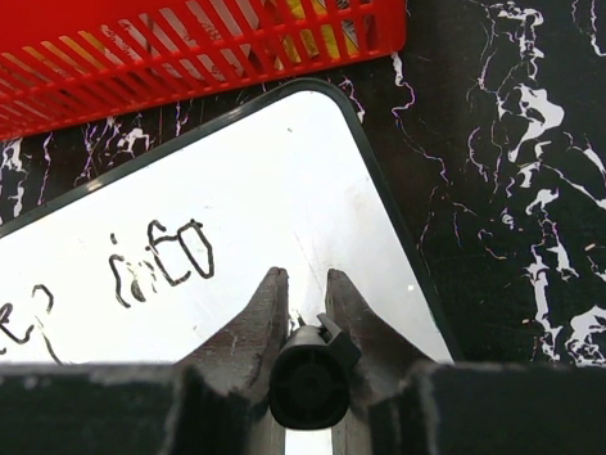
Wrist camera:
[request] Quick one: depth of pixel column 163, row 57?
[reply] 35.0 cm
[request] What's the z-distance of the black marker @ column 311, row 374 from the camera?
[reply] 8.9 cm
[request] Estimate how far from the lens the board @ column 286, row 202 is.
[reply] 21.9 cm
[request] Can you tell how far pixel column 73, row 75 is from the camera?
[reply] 36.3 cm
[request] Tell me which of pixel column 496, row 85 and pixel column 353, row 303 sits nearer to the lens.
[reply] Pixel column 353, row 303
[request] For this image, determine the depth of pixel column 208, row 332.
[reply] 23.7 cm
